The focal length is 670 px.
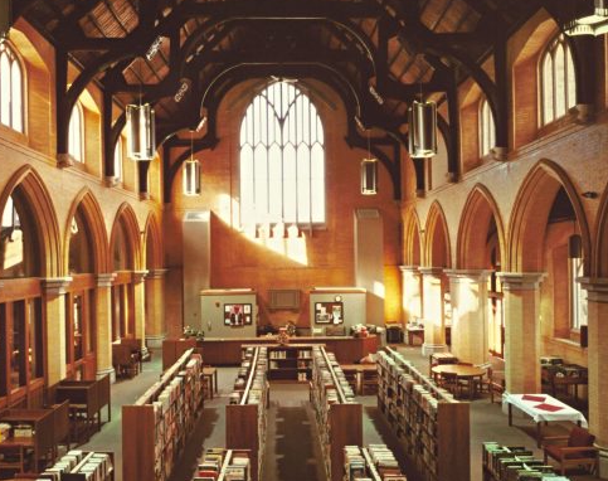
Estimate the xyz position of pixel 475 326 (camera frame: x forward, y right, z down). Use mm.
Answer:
(18747, 4759, 2393)

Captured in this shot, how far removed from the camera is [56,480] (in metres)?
8.06

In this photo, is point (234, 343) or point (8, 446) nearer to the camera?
point (8, 446)

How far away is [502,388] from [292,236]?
501 inches

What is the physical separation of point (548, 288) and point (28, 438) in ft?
45.5

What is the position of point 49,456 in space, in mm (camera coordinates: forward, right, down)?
(12120, -4558, 3866)

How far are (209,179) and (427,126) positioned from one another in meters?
15.4

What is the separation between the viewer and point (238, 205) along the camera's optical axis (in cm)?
2727

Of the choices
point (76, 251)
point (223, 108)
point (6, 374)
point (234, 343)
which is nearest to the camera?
point (6, 374)

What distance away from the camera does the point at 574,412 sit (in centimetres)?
1247

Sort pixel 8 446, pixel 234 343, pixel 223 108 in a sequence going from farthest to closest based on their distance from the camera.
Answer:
pixel 223 108 → pixel 234 343 → pixel 8 446

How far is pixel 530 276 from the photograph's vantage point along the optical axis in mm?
14766

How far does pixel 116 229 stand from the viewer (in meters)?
20.3

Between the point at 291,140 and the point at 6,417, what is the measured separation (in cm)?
1819

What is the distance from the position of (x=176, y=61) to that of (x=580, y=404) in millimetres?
12953

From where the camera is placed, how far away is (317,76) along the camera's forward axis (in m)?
24.7

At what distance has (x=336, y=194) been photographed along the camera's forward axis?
27430 mm

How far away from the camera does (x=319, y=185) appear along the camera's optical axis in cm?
2763

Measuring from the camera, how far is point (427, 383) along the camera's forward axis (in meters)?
12.0

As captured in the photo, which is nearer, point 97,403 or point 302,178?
point 97,403

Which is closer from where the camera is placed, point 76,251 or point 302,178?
point 76,251

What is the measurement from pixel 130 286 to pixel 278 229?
21.0 feet

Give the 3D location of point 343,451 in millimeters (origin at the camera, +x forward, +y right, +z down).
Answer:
(10311, 593, 3206)
